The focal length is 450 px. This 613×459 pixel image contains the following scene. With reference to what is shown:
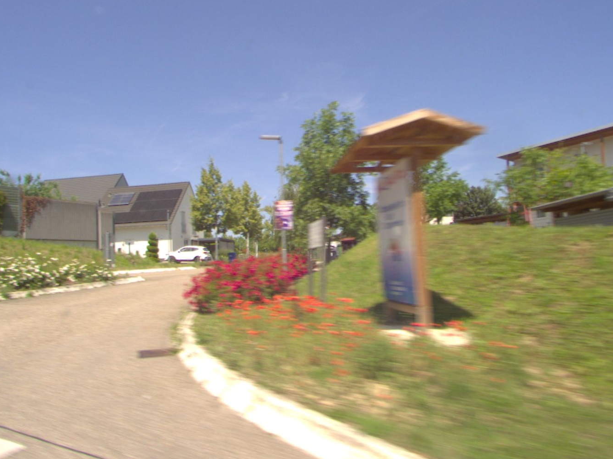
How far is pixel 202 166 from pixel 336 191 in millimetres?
18350

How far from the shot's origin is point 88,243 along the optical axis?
3071 centimetres

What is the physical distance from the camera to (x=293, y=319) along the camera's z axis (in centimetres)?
577

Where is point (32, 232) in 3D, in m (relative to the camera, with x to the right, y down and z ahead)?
(-17.18, 0.19, 27.75)

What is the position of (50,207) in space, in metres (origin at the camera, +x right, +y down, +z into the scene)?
(-16.59, -1.41, 28.79)

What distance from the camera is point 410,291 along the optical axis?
559cm

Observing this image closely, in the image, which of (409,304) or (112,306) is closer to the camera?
(409,304)

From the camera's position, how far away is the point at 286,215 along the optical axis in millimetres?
14108

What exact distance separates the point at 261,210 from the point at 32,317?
121 feet

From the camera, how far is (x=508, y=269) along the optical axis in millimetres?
6916

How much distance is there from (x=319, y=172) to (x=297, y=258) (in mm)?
4655

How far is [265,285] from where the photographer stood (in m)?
9.71

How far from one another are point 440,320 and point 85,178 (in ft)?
190

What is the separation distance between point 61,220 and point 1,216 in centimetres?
362

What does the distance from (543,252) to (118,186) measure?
5212cm

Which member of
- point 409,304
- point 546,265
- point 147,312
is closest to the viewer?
point 409,304

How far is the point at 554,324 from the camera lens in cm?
522

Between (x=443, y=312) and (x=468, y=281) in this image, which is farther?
(x=468, y=281)

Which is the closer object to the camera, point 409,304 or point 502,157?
point 409,304

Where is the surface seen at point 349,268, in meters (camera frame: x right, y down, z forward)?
(1.06, 0.94, 11.20)

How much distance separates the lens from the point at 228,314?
721cm

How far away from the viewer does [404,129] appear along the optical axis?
17.7ft

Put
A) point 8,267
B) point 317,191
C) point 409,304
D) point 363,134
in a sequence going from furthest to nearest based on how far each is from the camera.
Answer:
point 317,191
point 8,267
point 409,304
point 363,134
